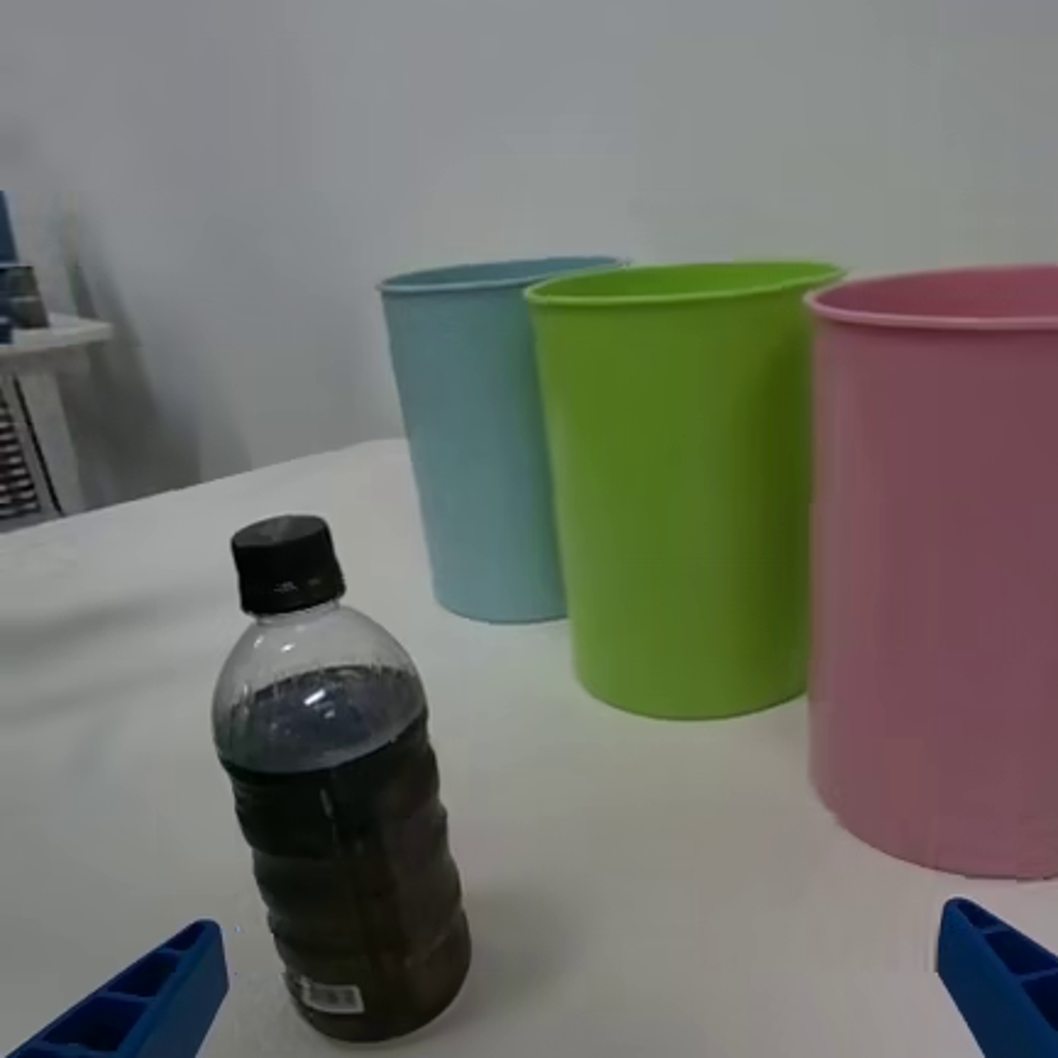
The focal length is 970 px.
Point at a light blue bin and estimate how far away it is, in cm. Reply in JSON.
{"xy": [487, 436], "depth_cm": 59.6}
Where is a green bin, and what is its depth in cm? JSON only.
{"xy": [690, 485], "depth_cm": 46.4}
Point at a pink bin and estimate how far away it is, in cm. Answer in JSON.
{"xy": [995, 570], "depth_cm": 33.4}
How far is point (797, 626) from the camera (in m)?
0.519
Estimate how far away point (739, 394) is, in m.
0.445
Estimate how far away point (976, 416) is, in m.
0.313
